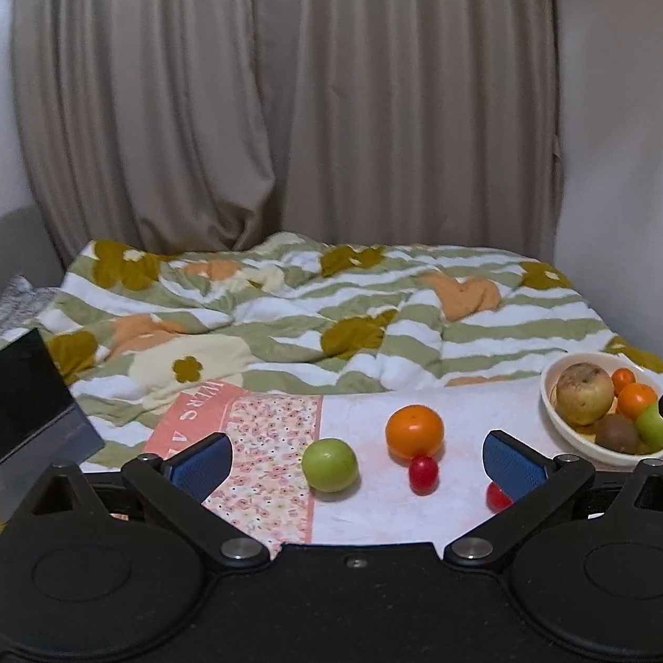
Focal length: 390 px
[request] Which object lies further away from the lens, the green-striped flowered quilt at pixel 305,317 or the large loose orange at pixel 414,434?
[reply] The green-striped flowered quilt.
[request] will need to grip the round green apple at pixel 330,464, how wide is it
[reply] 5.0 centimeters.
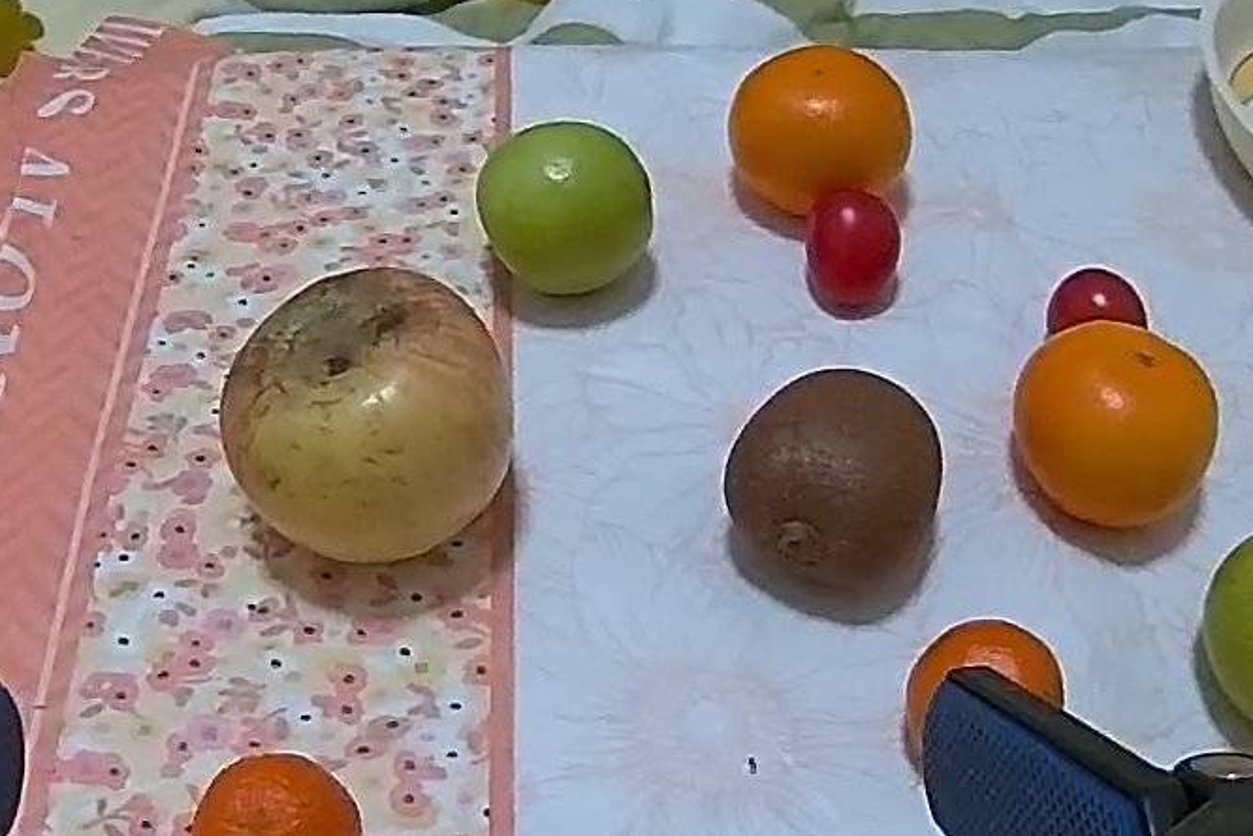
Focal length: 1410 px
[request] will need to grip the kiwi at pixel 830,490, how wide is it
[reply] 5.4 centimeters.
